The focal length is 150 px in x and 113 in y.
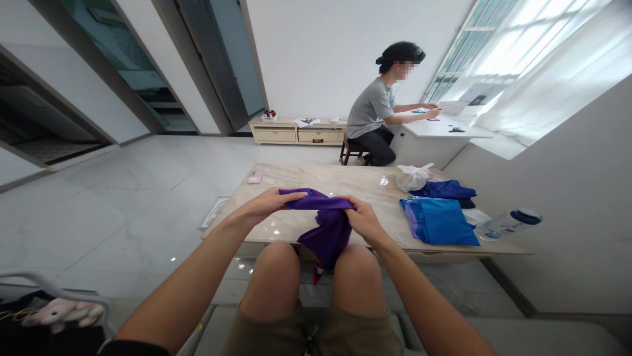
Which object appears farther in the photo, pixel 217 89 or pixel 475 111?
pixel 217 89

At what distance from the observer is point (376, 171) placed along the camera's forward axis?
3.392 ft

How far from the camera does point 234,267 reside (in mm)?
958

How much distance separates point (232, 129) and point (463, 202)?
11.228ft

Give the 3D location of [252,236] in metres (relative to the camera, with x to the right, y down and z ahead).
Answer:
(-1.077, 1.352, 2.717)

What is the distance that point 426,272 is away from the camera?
3.090 feet

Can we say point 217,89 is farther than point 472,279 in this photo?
Yes

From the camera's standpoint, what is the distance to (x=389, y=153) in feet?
4.243

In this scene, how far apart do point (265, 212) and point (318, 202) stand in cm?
11.1

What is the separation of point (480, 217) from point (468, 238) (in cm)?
19.2

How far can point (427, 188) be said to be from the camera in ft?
2.812

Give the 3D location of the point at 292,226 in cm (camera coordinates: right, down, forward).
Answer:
(-9.0, 27.8, 66.5)

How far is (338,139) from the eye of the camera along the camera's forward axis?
220.8 cm

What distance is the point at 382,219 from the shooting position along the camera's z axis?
71.6 cm

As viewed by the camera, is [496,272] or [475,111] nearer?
[496,272]

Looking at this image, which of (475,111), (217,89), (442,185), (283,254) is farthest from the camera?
(217,89)

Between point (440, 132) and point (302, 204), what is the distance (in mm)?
1251

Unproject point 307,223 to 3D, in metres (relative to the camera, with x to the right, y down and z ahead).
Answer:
(-0.026, 0.258, 0.673)

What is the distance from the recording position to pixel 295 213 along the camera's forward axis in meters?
0.734

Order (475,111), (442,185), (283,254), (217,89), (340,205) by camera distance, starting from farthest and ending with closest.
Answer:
(217,89) > (475,111) > (442,185) > (283,254) > (340,205)

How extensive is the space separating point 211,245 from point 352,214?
26.2cm

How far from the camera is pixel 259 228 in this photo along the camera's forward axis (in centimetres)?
280.1

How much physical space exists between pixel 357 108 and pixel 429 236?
123.4 cm
